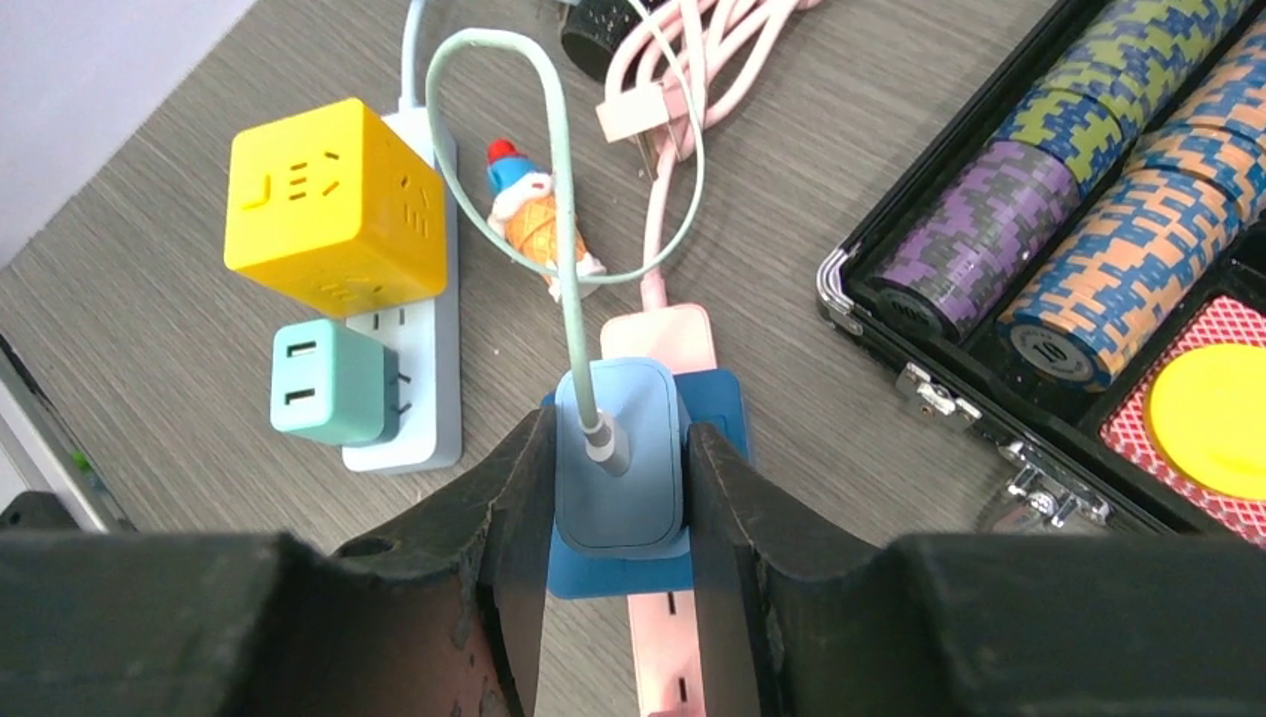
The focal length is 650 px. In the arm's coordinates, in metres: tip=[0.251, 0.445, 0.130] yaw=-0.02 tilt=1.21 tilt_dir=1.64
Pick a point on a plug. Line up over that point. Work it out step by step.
Plug: at (336, 374)
Where the gripper would land: (623, 433)
Offset right in the image ~ -0.119 m
Offset up in the image ~ 0.036 m
Image right, in the arm's axes = (cos(yaw), sin(yaw)) = (cos(-0.02), sin(-0.02)) = (1.000, -0.020)
Image up, in the arm's axes = (-sin(yaw), cos(yaw)) = (0.020, 1.000)
Move = offset right * image right + offset up * image up = -0.119 * (1.000, -0.020) + 0.036 * (0.020, 1.000) = (-0.118, 0.038) m
New position = tip + move = (0.251, 0.445) + (-0.118, 0.038) = (0.133, 0.483) m
Distance to move = sqrt((-0.118)**2 + 0.038**2) = 0.124 m
Lined up already (within 0.02 m)? 0.124 >= 0.02, so no
